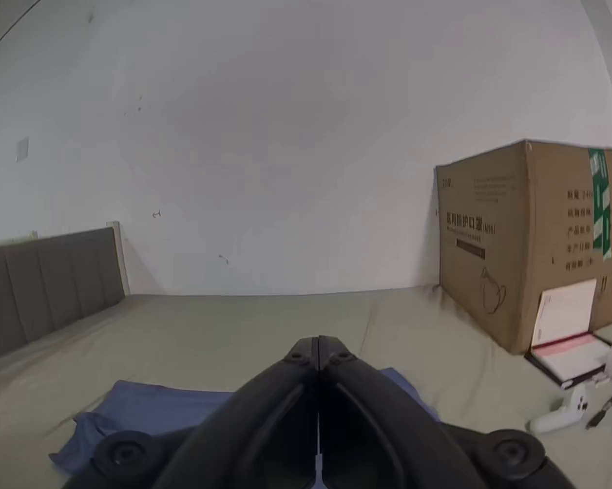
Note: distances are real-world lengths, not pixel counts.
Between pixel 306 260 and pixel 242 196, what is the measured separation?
14.83 inches

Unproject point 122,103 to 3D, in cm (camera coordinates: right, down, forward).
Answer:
(-97.6, -71.6, 111.7)

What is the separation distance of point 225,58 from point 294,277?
1039 millimetres

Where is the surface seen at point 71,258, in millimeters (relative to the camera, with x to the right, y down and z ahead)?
(-971, 77, 879)

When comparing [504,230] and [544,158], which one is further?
[504,230]

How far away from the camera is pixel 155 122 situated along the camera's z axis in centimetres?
111.6

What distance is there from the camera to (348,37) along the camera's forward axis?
3.188 feet

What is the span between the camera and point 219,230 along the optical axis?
116.3cm

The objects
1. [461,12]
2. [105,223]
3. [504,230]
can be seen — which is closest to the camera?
[504,230]

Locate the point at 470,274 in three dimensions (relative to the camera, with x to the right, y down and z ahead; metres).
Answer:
(0.523, 0.104, 0.777)

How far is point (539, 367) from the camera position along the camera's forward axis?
0.43m

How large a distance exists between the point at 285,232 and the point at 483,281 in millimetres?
760

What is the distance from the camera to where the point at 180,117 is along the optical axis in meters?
1.10

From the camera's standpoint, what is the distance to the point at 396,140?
3.384 ft

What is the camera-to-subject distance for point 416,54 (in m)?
0.95

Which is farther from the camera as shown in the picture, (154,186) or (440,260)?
(154,186)

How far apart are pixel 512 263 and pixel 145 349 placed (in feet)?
3.28

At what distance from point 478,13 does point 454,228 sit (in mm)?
1113

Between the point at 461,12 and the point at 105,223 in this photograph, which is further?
the point at 105,223

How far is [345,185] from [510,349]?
82.6 cm

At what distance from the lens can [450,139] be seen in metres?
1.00

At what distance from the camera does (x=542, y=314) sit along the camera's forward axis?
1.571 feet

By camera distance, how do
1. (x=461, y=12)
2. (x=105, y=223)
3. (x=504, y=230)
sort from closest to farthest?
(x=504, y=230), (x=461, y=12), (x=105, y=223)
